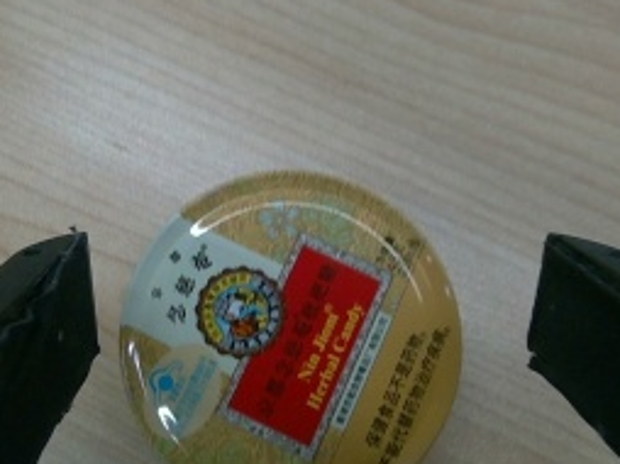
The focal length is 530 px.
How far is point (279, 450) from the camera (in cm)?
10.1
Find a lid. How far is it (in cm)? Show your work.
Pixel: (289, 335)
Opposite edges: (120, 344), (460, 344)
Apparent size = 460 − 120 = 340 px
True size ≈ 6.8 cm
Distance from the camera = focal length × true size / apparent size = 530 × 6.8 / 340 = 10.6 cm
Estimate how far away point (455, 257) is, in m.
0.139
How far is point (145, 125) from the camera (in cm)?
14.4
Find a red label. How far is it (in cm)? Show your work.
Pixel: (286, 389)
Opposite edges: (269, 426), (345, 265)
Apparent size = √((345 − 269)² + (426 − 265)²) = 178 px
True size ≈ 3.5 cm
Distance from the camera = focal length × true size / apparent size = 530 × 3.5 / 178 = 10.4 cm
